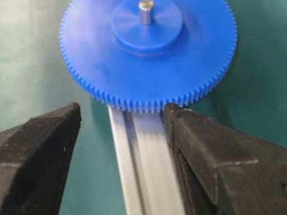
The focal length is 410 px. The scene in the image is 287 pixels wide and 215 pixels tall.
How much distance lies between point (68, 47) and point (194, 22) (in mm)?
109

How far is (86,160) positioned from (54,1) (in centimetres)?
19.2

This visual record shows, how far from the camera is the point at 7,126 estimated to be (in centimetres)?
36.4

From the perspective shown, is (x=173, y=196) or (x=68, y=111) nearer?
(x=68, y=111)

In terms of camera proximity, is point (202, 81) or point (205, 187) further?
point (202, 81)

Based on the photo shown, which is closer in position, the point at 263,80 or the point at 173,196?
the point at 173,196

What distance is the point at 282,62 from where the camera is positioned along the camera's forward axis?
15.35 inches

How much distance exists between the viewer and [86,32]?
34.7cm

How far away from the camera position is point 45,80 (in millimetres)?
387

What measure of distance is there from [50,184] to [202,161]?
1.88 inches

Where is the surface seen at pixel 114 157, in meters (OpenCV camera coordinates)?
(-0.025, 0.042, 0.345)

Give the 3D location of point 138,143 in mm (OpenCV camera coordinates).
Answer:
(-4, 30, 340)

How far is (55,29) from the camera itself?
0.417 m

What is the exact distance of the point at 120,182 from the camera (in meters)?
0.333

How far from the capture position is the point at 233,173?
8.8 cm

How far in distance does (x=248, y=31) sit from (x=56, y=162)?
0.326m

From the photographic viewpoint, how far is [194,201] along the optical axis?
124mm
